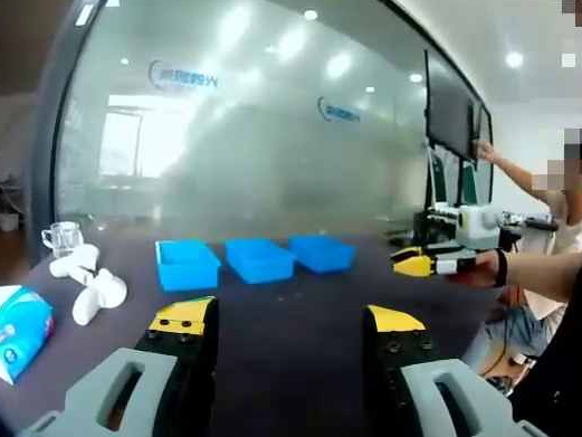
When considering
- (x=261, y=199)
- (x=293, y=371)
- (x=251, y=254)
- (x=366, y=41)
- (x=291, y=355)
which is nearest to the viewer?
(x=293, y=371)

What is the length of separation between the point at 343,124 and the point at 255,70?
0.440 metres

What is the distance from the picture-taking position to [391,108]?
109.7cm

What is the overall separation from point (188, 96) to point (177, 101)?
0.039 metres

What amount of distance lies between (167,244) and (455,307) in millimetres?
632

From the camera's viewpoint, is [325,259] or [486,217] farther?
[325,259]

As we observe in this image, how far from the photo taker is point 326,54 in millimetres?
835

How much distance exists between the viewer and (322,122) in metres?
0.884

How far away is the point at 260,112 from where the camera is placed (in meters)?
0.748

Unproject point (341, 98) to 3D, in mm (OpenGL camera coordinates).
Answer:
(217, 514, -914)

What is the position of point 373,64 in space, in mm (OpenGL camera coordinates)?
(432, 796, -988)

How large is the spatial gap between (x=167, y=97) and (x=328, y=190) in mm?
702

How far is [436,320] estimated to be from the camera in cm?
32.5

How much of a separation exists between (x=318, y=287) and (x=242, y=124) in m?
0.561

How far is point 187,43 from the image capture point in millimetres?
560

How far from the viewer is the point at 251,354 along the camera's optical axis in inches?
9.93

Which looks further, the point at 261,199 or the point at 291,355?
the point at 261,199

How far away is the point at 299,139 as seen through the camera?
84.7cm

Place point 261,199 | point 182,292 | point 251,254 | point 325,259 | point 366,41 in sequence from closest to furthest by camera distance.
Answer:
point 182,292 → point 325,259 → point 251,254 → point 261,199 → point 366,41

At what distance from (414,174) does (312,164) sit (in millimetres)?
794

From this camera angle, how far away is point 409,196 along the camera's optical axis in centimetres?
129.4

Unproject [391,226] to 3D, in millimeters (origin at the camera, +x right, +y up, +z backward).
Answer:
(560, -49, -1238)

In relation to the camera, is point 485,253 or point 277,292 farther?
point 277,292
